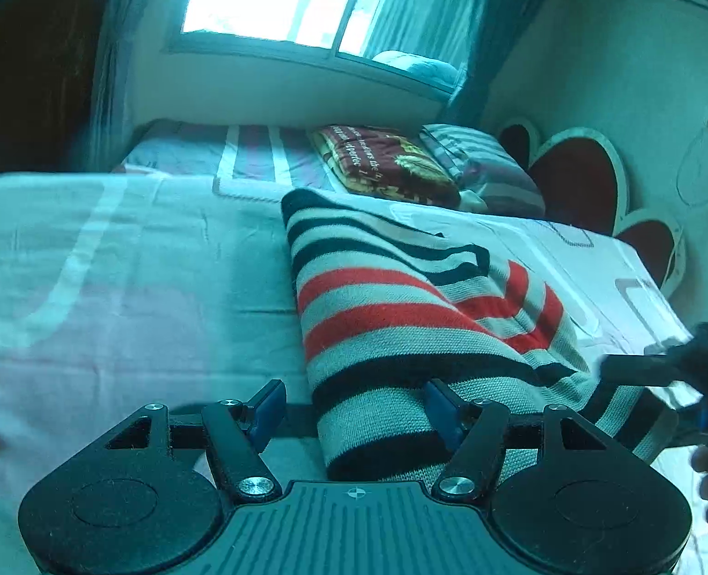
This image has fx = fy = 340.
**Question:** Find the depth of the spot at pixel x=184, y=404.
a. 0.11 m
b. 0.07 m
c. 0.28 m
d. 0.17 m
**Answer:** d

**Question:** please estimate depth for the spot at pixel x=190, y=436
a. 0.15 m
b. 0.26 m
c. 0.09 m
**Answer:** c

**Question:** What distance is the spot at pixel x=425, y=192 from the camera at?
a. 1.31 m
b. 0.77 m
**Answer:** a

